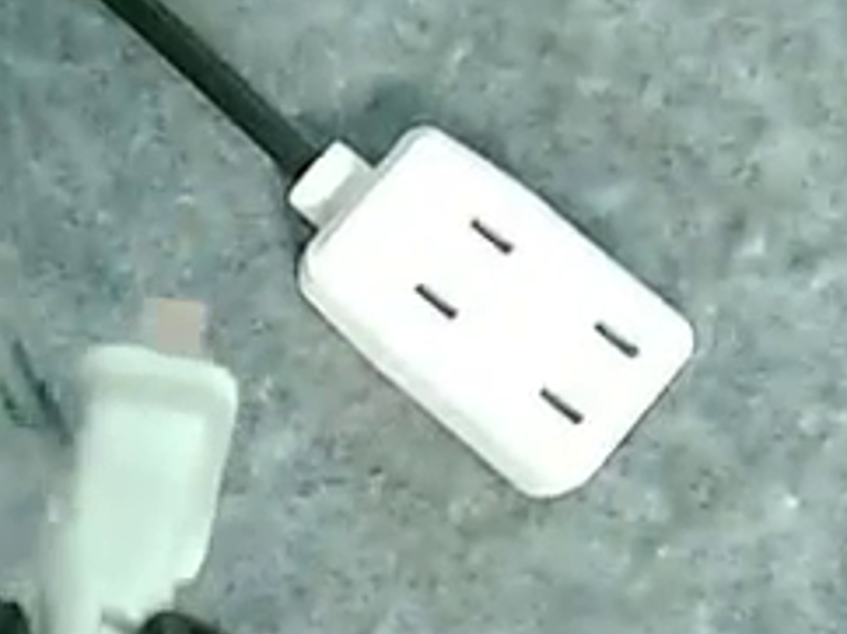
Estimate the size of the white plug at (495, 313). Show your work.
True span ≈ 5.8 cm
Opposite edges: (317, 164), (633, 430)
Span in the image = √((633 − 317)² + (430 − 164)²) = 413 px
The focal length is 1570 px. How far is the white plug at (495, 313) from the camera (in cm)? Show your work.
Depth = focal length × true span / span in the image = 1570 × 5.8 / 413 = 22.0 cm
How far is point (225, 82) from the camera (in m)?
0.23
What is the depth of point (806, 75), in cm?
23.8
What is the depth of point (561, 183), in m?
0.23
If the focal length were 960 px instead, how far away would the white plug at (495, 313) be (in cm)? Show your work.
Depth = focal length × true span / span in the image = 960 × 5.8 / 413 = 13.5 cm
